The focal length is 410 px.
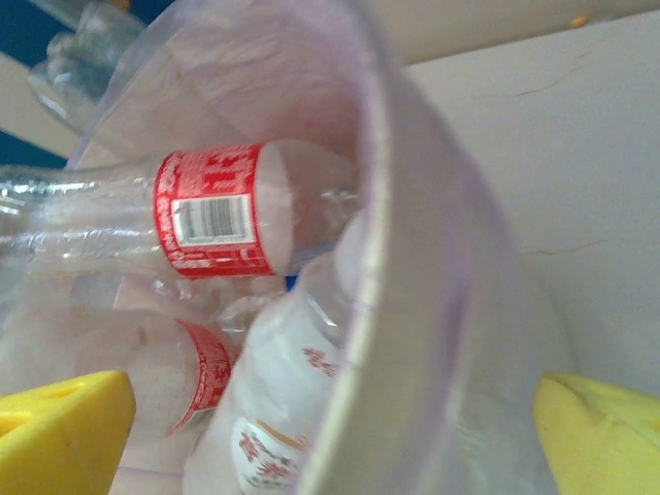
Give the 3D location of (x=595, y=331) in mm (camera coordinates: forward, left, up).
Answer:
(301, -200, -63)

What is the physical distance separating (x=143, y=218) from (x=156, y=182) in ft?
0.06

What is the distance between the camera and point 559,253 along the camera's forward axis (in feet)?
1.10

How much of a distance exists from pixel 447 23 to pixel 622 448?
49.4cm

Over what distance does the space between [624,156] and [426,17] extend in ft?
0.87

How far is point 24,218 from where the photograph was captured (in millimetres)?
199

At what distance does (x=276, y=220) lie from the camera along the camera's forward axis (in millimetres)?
165

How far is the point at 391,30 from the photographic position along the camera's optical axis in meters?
0.50

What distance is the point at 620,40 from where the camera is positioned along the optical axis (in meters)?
0.36

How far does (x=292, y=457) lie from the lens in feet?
0.47

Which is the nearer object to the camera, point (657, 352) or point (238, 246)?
point (238, 246)

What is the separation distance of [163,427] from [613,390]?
0.590 feet

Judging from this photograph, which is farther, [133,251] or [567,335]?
[567,335]

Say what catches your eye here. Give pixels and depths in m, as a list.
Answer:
- red-labelled bottle (211, 211): 0.163 m

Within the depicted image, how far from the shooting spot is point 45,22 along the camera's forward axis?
64.9 centimetres

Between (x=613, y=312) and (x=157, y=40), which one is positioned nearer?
(x=157, y=40)

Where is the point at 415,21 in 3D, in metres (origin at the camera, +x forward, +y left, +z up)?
(0.472, -0.102, 0.266)

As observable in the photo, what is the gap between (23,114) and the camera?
0.64m
